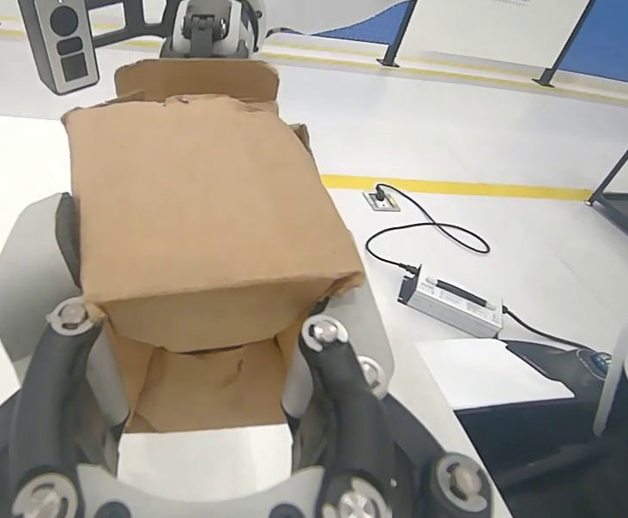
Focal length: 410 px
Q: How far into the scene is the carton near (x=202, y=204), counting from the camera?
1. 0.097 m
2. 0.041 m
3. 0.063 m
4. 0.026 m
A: 1
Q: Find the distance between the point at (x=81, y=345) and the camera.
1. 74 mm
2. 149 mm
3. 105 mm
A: 1
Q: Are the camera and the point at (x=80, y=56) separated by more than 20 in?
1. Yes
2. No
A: 2
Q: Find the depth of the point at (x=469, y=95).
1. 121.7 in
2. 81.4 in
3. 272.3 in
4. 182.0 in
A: 1
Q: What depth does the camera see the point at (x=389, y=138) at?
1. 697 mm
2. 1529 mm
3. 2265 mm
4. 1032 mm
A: 3
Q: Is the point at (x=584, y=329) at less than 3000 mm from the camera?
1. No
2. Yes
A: 2
